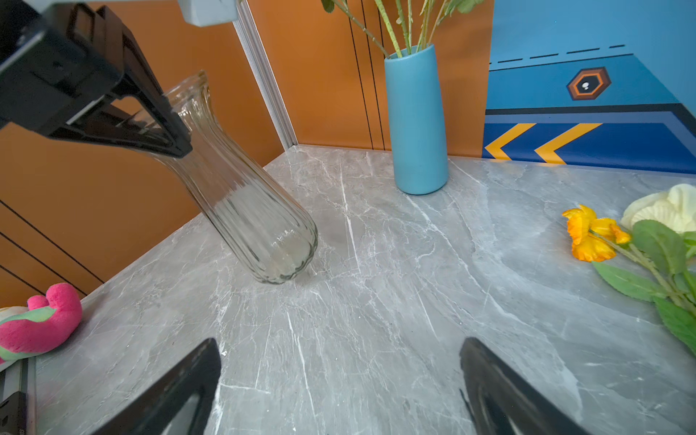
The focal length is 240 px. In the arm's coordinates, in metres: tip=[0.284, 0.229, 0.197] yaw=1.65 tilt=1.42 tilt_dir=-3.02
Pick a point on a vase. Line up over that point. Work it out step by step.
Vase: pixel (414, 97)
Where the gripper would land: below the image
Offset right in the image ≈ 0.115 m
Offset up in the image ≈ 0.334 m
Image right, in the arm's axes = (cos(yaw), sin(yaw)) = (cos(1.65), sin(1.65)) = (-0.079, 0.997)
Image up, in the arm's axes = (-sin(yaw), cos(yaw)) = (-0.997, -0.079)
Move = offset right * image right + offset up * image up = 0.115 * (-0.079, 0.997) + 0.334 * (-0.997, -0.079) = (-0.342, 0.088) m
New position = tip + move = (0.284, 0.229) + (-0.342, 0.088) = (-0.058, 0.317) m
Length of the move = sqrt((-0.342)^2 + 0.088^2) = 0.353 m
Lined up to begin with (within 0.02 m)? 0.353 >= 0.02, so no
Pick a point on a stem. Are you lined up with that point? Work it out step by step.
Stem: pixel (356, 21)
Where the gripper would land: below the image
Offset right in the image ≈ 0.052 m
Offset up in the image ≈ 0.367 m
Image right, in the arm's axes = (cos(yaw), sin(yaw)) = (cos(1.65), sin(1.65)) = (-0.079, 0.997)
Image up, in the arm's axes = (-sin(yaw), cos(yaw)) = (-0.997, -0.079)
Move = offset right * image right + offset up * image up = 0.052 * (-0.079, 0.997) + 0.367 * (-0.997, -0.079) = (-0.370, 0.023) m
New position = tip + move = (0.284, 0.229) + (-0.370, 0.023) = (-0.086, 0.252) m
Length of the move = sqrt((-0.370)^2 + 0.023^2) = 0.371 m
Lined up (within 0.02 m)? 0.371 >= 0.02, so no
